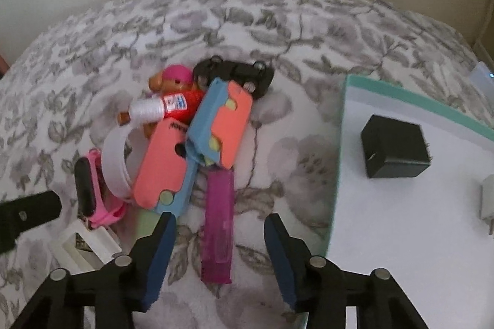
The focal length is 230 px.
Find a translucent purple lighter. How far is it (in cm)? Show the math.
Position in the image: (218, 243)
Opposite edges: (205, 225), (233, 226)
Apparent span = √((233 − 205)² + (226 − 225)²) = 28 px
Physical span ≈ 1.9 cm
Distance from the camera = focal length × physical span / apparent span = 230 × 1.9 / 28 = 15.6 cm
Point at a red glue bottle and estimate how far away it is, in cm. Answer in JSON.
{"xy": [179, 104], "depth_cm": 17.3}
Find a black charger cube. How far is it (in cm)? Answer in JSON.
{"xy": [395, 150], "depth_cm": 12.3}
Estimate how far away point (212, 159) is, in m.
0.158
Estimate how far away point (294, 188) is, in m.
0.160
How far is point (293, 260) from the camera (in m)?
0.079
